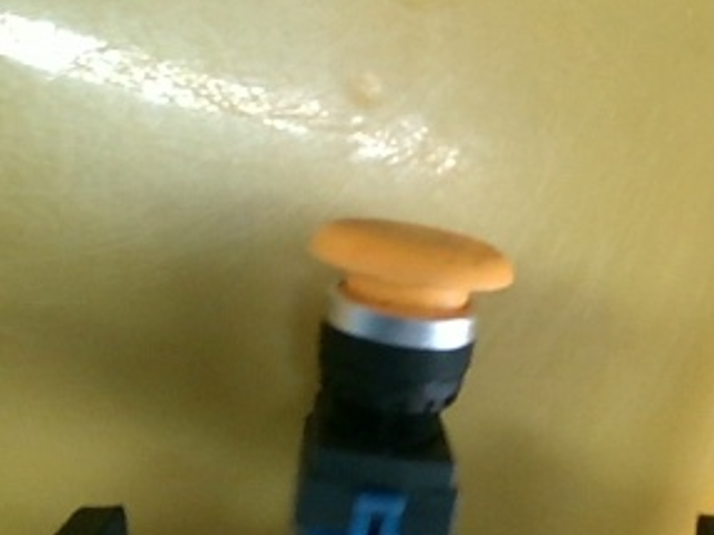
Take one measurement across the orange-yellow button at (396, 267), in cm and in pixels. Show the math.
Actual size ≈ 3.7 cm
Edges: (317, 256), (509, 284)
Size in pixels = √((509 - 317)² + (284 - 256)²) = 194 px
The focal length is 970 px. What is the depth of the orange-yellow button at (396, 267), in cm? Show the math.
Depth = focal length · actual size / size in pixels = 970 · 3.7 / 194 = 18.5 cm
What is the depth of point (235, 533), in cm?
20.2
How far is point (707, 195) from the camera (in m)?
0.227
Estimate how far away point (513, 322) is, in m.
0.216
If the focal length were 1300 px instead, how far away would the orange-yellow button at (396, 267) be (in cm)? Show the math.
Depth = focal length · actual size / size in pixels = 1300 · 3.7 / 194 = 24.8 cm
